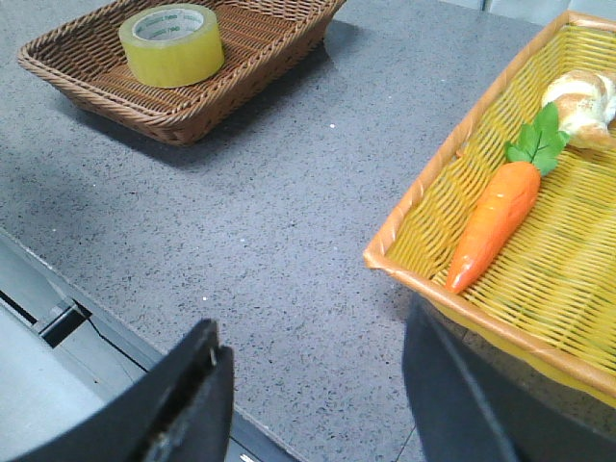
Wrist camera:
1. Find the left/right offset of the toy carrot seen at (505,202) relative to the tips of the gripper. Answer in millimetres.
151 to the right
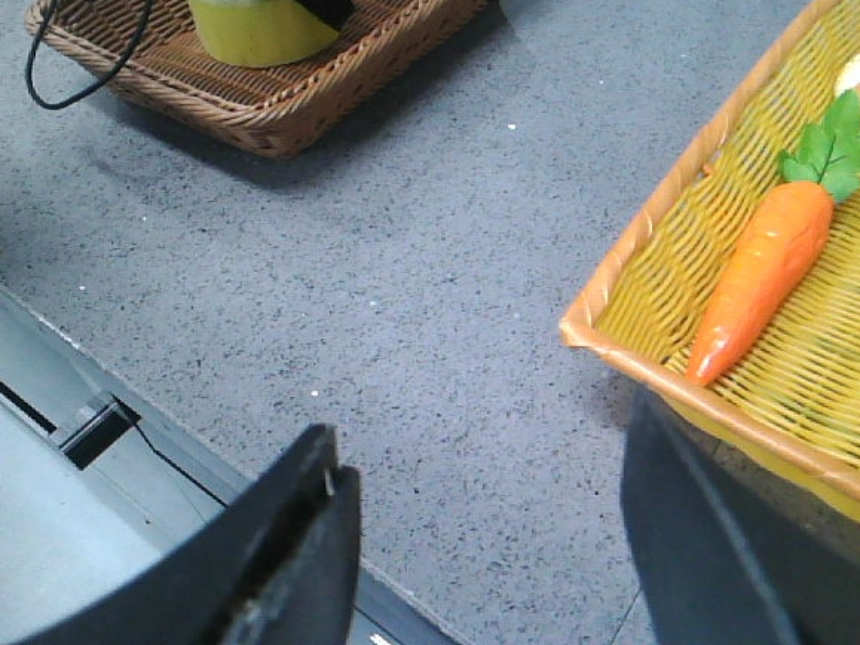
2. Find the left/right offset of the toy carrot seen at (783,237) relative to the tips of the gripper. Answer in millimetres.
153 to the right
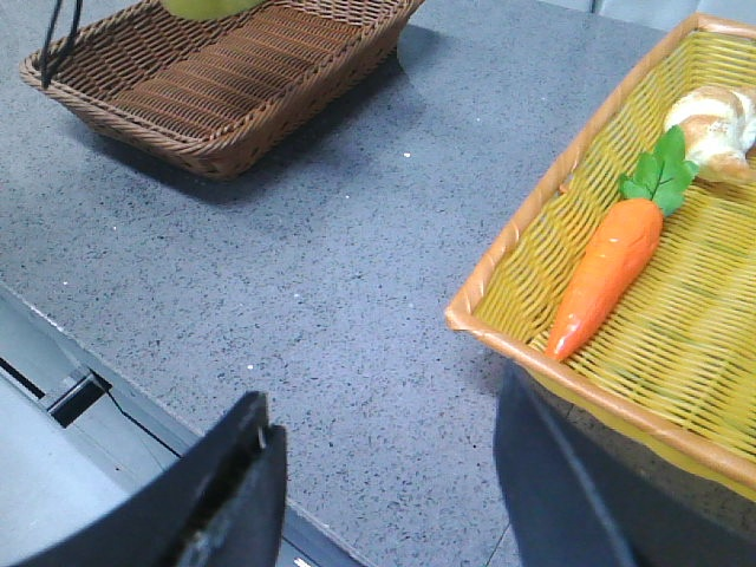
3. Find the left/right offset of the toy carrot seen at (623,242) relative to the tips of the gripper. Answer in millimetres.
153 to the right
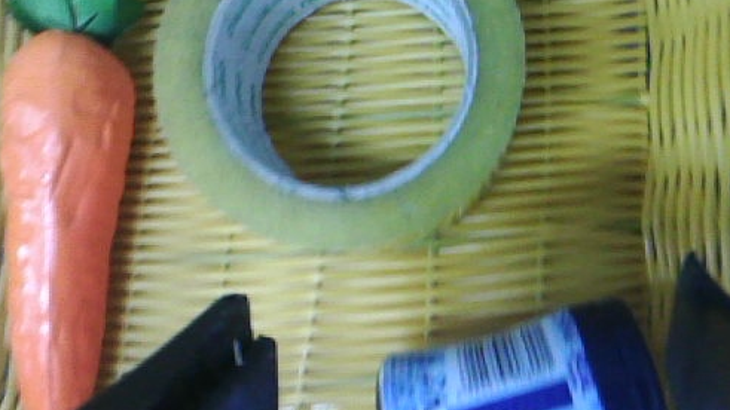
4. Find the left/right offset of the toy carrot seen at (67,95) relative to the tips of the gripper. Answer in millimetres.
128 to the left
